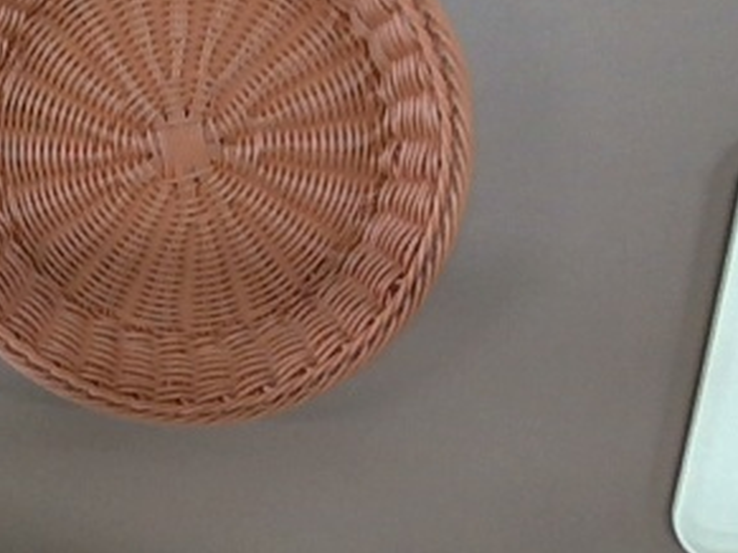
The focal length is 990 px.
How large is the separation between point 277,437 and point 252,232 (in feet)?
0.426

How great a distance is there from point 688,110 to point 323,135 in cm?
20.4

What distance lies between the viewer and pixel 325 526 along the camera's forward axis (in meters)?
0.612

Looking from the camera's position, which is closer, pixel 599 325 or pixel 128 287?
pixel 128 287

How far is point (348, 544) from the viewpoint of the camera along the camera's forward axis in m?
0.616

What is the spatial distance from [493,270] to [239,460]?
0.618 ft

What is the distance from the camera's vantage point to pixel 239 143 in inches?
21.29

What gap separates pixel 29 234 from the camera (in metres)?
0.536

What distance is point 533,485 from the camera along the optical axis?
623mm

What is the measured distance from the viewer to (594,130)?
57.8 centimetres

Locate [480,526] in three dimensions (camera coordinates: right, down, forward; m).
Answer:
(0.067, 0.154, 0.625)

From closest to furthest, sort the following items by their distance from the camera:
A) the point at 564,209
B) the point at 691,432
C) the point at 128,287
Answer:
the point at 128,287
the point at 564,209
the point at 691,432

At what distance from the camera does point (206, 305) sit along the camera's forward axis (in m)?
0.558

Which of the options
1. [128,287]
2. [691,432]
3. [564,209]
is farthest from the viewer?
[691,432]

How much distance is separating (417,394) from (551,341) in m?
0.084

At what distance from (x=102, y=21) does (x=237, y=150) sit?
101 mm

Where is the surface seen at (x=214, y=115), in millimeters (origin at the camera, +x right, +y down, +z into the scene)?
(-85, -88, 535)

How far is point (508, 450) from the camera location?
24.23 inches

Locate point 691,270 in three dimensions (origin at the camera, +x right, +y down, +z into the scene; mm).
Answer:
(182, -3, 604)

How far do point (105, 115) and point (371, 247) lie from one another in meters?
0.164

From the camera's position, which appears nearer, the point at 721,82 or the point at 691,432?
the point at 721,82

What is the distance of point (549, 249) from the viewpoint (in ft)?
1.937

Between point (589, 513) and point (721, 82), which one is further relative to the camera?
point (589, 513)
